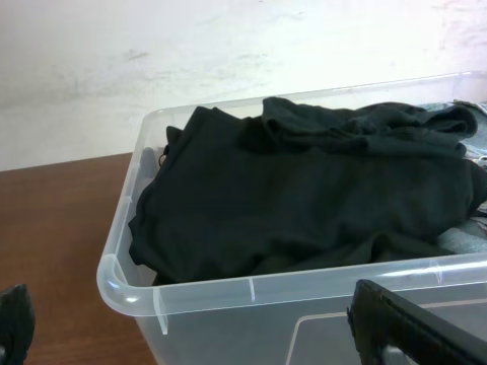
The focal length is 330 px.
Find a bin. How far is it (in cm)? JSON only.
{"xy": [174, 294], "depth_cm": 14.6}
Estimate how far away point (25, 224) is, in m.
0.45
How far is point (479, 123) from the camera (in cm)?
30.8
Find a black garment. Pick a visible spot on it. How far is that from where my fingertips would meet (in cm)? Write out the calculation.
Where the fingertips would meet: pixel (191, 300), depth: about 9.5 cm
Black garment: pixel (305, 193), depth: about 20.4 cm
Ahead = object depth - fingertip depth = 20.4 - 9.5 = 10.9 cm
Right of the fingertips: about 7.0 cm
Down from the fingertips: about -2.8 cm
Distance = sqrt(ahead^2 + right^2 + down^2) = sqrt(10.9^2 + 7.0^2 + (-2.8)^2) = 13.3 cm
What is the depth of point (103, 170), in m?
0.57
